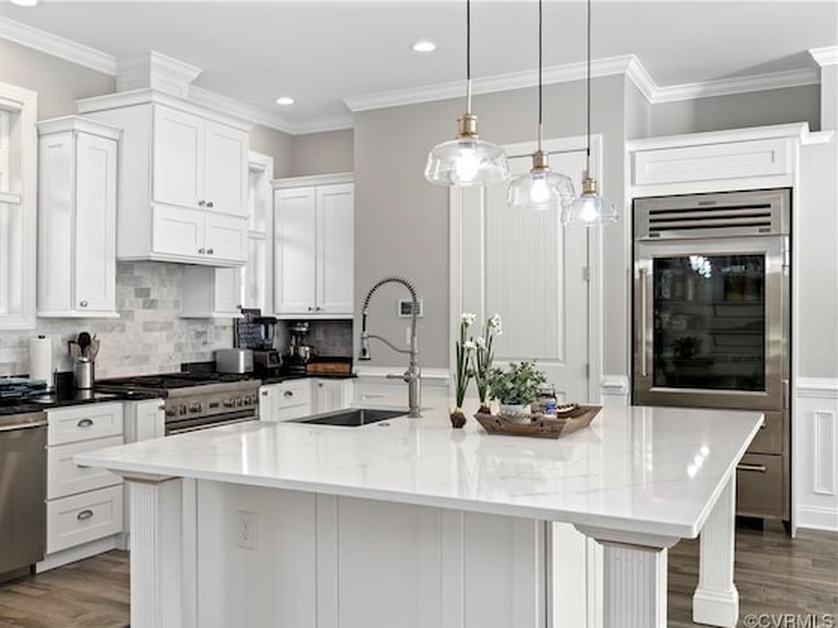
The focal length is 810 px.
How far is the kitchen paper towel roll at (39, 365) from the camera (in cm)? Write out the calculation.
Edge pixels: (47, 336), (47, 388)
Physical size ≈ 28.0 cm
Apparent size = 388 − 336 = 52 px
Depth = focal length × physical size / apparent size = 810 × 28.0 / 52 = 436.2 cm
